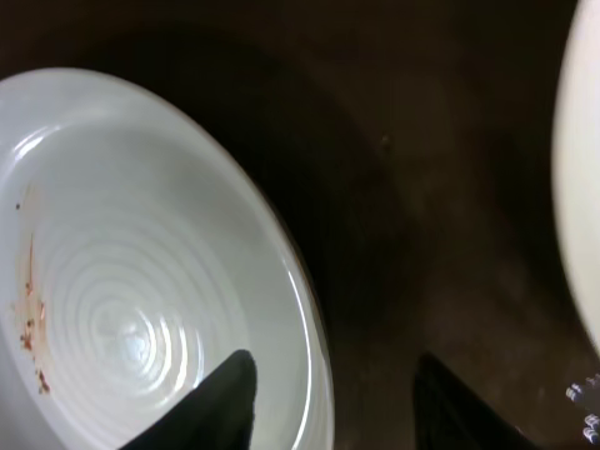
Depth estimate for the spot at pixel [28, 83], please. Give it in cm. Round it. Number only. 13
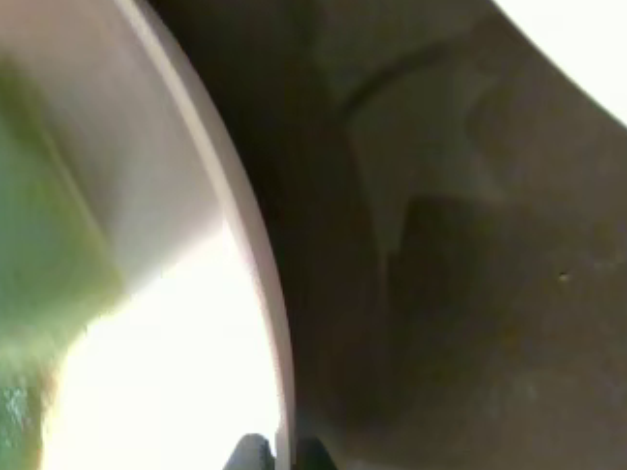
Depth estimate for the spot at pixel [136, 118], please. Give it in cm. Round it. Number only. 10
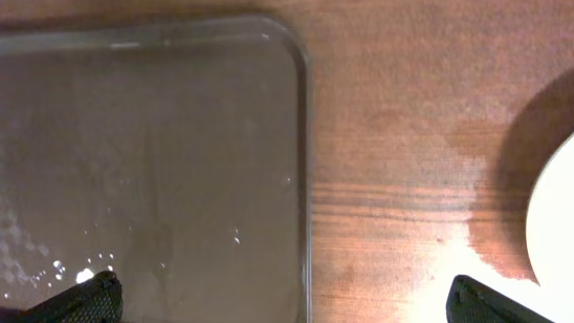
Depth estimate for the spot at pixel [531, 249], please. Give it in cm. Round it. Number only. 24
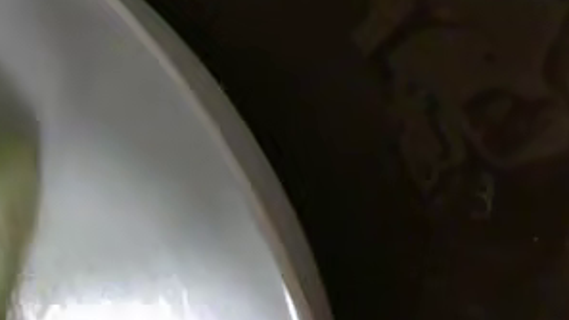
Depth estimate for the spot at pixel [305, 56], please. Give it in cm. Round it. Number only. 10
